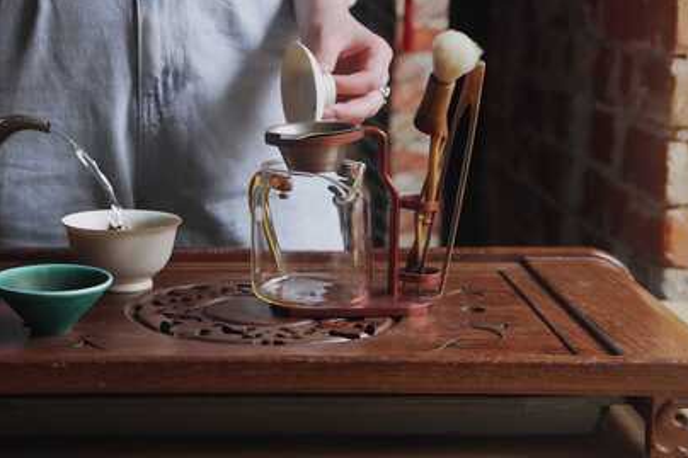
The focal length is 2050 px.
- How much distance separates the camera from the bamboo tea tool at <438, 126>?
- 1625 millimeters.
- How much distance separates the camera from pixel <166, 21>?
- 1857 millimeters.
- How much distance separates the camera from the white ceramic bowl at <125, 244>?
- 1661 millimeters.
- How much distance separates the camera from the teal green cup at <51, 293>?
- 1539 millimeters.
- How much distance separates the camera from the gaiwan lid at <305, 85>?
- 1736 millimeters.
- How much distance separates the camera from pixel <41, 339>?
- 1552 millimeters.
